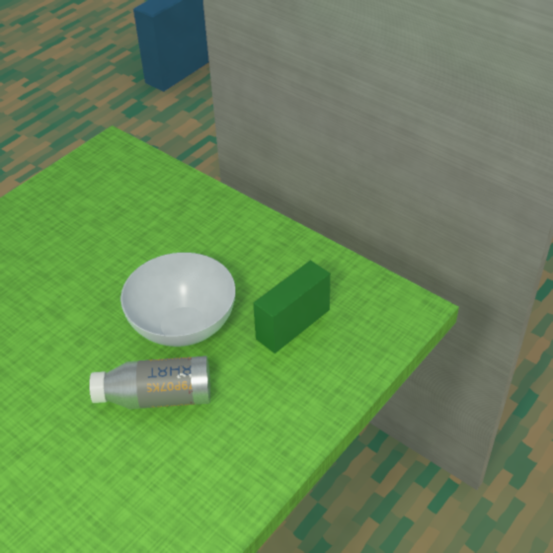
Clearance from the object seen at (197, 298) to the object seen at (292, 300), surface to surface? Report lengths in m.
0.02

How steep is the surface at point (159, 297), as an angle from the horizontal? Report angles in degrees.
43

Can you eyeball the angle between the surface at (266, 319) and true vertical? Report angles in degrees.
1

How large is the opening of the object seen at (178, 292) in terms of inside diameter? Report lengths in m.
0.12

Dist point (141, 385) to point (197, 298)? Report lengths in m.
0.15

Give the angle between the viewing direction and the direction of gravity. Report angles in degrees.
44

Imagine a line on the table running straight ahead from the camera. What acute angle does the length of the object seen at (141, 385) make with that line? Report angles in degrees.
88

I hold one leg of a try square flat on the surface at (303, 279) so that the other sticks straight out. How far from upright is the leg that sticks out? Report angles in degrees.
0

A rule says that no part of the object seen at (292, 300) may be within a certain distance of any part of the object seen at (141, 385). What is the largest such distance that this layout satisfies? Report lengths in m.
0.07

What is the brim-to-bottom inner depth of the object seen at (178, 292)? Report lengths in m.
0.05

